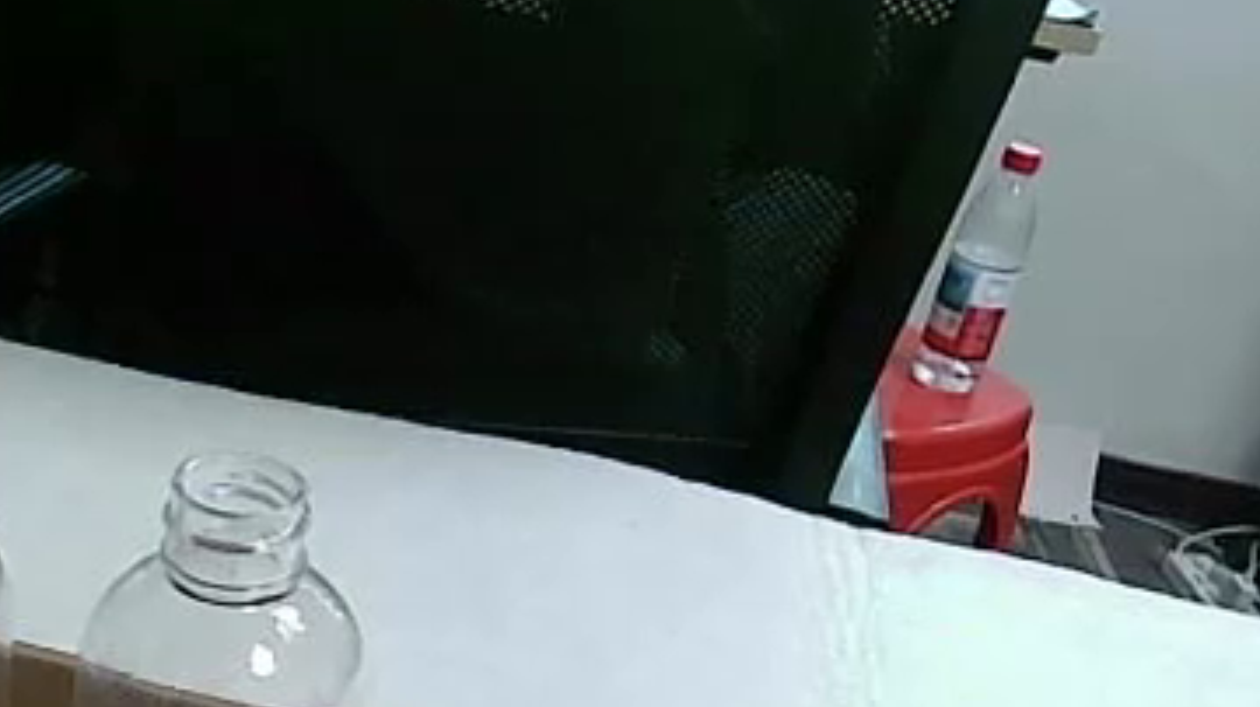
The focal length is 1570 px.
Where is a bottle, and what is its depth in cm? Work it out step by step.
Location: (988, 253)
Edge pixels: (941, 391), (1026, 146)
Size in the image = sqrt((1026 - 941)^2 + (391 - 146)^2) = 259 px
Actual size ≈ 21.6 cm
Distance from the camera = focal length * actual size / size in the image = 1570 * 21.6 / 259 = 130.9 cm
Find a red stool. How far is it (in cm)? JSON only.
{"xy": [957, 449], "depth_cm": 140.3}
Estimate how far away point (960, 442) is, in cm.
139.9
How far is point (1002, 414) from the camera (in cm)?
141.6
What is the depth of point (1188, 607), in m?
0.458
